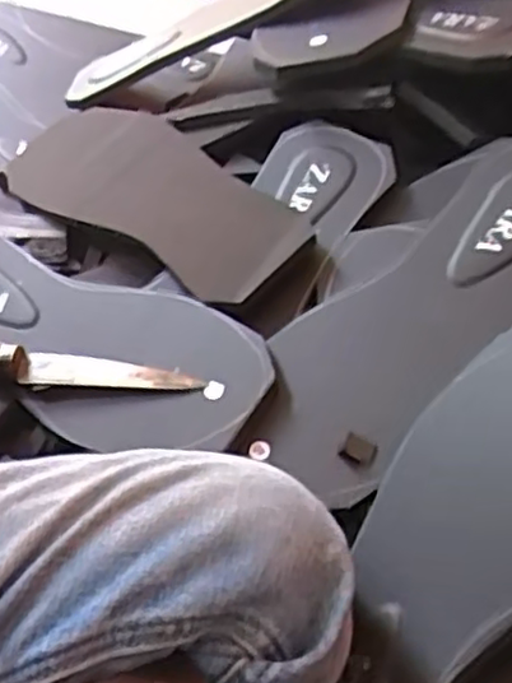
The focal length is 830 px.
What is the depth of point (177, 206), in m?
0.55
